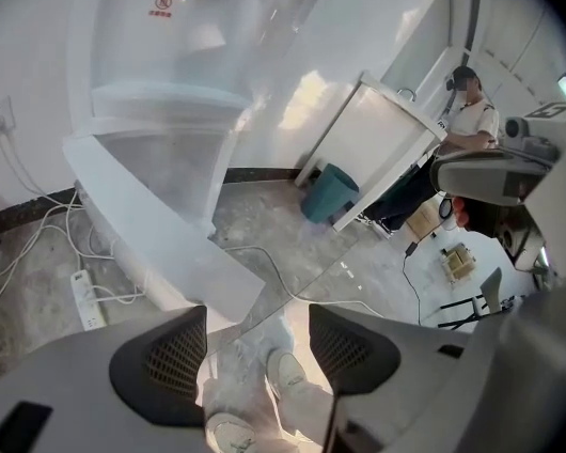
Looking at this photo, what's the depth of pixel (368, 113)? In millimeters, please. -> Roughly 755 mm from the viewpoint.
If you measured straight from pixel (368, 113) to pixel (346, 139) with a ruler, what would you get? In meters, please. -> That's roughly 0.195 m.
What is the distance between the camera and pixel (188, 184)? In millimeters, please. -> It's roughly 406 mm from the lens.
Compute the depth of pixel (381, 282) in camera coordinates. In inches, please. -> Estimated at 38.0 in.
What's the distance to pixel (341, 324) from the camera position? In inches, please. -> Its depth is about 2.7 in.
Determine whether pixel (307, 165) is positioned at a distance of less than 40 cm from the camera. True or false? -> False.
